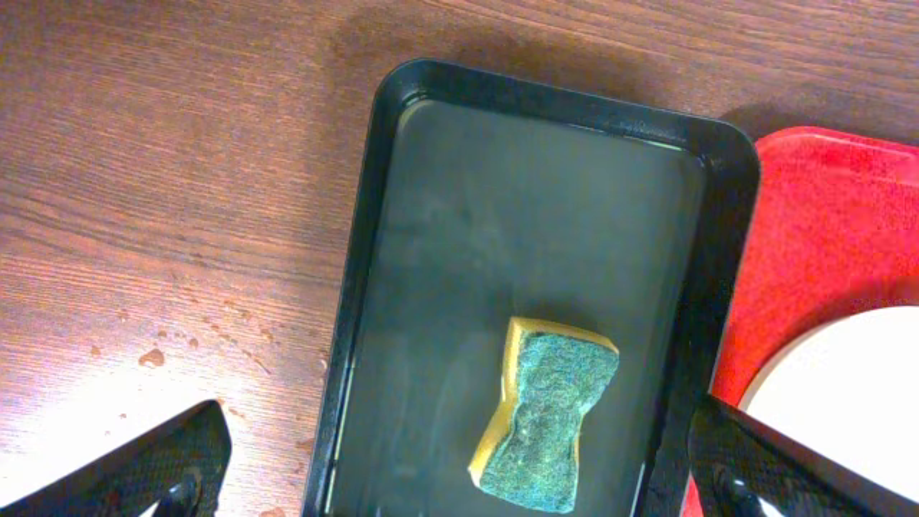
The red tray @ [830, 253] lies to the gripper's right.
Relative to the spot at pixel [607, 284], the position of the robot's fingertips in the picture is lower.
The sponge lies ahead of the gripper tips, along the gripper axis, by 12.4 cm.
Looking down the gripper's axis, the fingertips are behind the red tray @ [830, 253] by 17.2 cm.
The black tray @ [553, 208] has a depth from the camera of 26.0 cm.
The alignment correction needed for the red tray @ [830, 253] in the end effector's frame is 21.5 cm to the right and 4.3 cm down.
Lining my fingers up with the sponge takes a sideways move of 5.2 cm to the right.
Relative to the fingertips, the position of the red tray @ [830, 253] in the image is higher.
